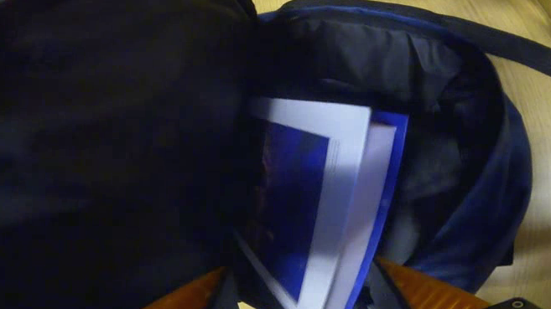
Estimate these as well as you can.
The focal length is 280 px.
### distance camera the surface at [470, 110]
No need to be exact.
6in

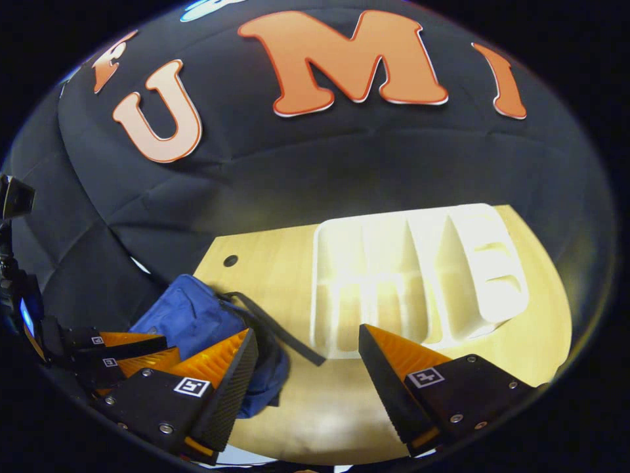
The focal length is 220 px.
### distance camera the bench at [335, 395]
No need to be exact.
10in

